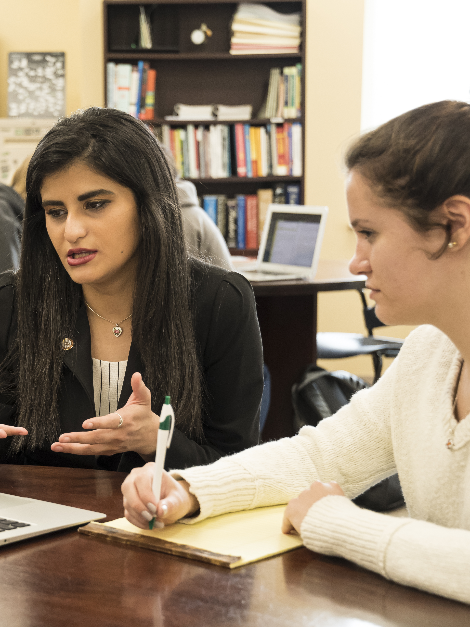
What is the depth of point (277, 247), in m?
3.125
